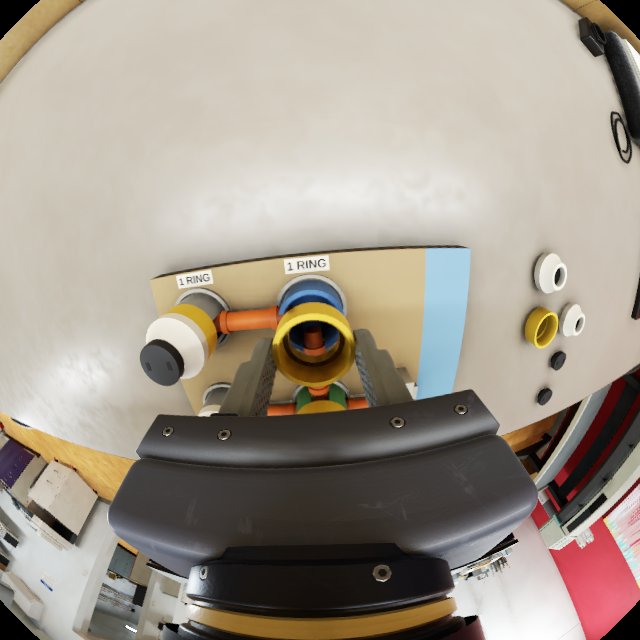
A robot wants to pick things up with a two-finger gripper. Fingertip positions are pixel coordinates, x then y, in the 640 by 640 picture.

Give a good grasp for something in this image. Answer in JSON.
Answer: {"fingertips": [[524, 347], [548, 300]]}

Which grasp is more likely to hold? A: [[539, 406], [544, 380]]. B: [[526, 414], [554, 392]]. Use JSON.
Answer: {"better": "A", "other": "slips"}

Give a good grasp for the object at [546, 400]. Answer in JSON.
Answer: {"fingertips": [[532, 405], [551, 382]]}

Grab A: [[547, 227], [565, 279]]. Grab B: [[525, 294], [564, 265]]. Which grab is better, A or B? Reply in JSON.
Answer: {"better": "B", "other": "slips"}

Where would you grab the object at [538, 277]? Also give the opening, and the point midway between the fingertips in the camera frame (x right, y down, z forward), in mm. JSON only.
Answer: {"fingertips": [[538, 298], [550, 243]], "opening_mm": 70, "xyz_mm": [275, -60, 224]}

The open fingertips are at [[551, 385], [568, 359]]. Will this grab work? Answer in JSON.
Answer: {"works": false, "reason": "misses"}

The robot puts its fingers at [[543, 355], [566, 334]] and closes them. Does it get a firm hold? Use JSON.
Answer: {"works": false, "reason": "misses"}

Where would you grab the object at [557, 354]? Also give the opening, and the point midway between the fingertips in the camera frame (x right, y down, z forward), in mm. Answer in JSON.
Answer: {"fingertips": [[546, 372], [563, 343]], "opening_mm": 53, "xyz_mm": [370, 60, 279]}

